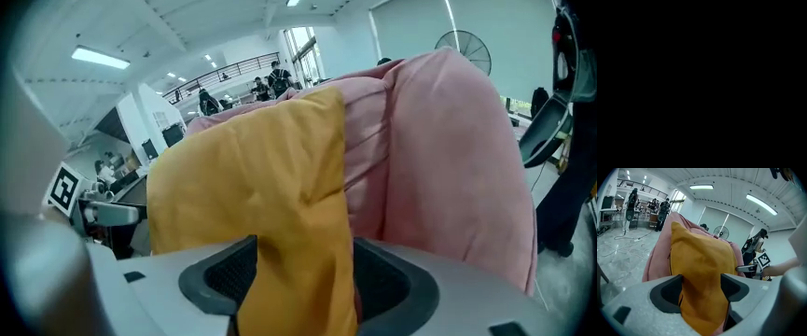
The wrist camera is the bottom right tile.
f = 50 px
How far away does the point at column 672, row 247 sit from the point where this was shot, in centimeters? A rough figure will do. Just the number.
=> 12
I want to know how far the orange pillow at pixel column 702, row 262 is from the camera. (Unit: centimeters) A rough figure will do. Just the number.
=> 12
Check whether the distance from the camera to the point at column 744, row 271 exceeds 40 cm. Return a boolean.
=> False
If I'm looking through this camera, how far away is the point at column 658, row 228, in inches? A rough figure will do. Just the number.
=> 76
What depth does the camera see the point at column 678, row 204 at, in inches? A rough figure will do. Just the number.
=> 153
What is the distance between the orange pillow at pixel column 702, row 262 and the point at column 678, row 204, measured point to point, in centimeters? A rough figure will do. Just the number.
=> 665
